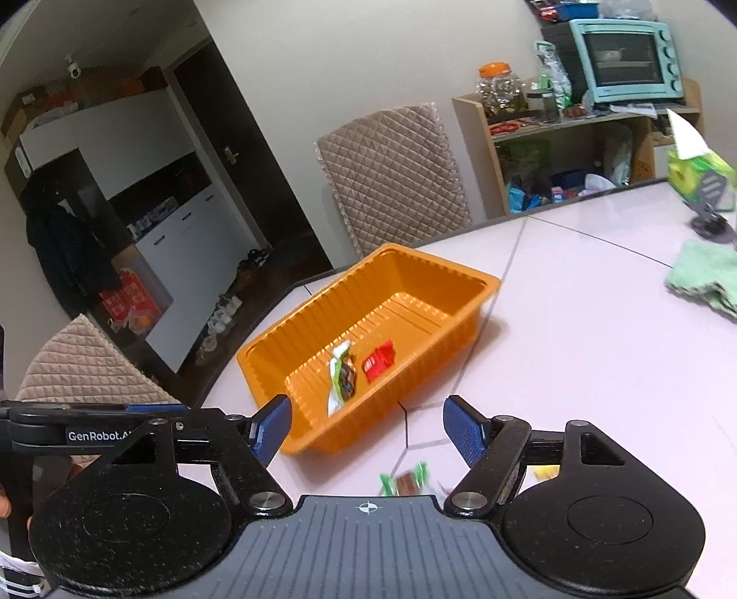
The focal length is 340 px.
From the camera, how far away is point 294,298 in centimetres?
63.4

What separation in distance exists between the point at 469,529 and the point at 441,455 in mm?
264

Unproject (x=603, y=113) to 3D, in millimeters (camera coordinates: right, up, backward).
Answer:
(715, 622, -721)

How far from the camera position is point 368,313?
1.625 feet

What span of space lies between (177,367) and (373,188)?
5.771ft

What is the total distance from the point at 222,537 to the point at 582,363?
1.140 feet

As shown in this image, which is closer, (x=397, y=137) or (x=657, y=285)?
(x=657, y=285)

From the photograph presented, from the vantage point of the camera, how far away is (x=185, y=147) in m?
2.409

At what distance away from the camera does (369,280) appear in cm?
48.7

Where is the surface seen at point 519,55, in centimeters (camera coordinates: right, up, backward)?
(56.1, 97.5, -90.1)

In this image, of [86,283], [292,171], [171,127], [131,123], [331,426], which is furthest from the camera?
[171,127]

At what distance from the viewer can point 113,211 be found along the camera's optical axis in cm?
169.0

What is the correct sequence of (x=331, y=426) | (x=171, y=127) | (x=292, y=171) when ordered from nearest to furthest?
(x=331, y=426) < (x=292, y=171) < (x=171, y=127)

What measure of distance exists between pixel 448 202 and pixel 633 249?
2.603ft

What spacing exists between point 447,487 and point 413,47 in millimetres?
1337

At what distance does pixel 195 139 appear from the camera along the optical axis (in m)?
2.505

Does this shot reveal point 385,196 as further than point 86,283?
No

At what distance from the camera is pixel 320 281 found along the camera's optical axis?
64.5 centimetres

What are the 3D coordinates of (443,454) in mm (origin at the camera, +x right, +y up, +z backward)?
(69, -124, -292)

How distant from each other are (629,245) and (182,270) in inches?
99.81

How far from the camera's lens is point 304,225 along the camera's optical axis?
307.2 cm

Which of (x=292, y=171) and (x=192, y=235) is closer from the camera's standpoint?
(x=292, y=171)

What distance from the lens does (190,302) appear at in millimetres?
2252
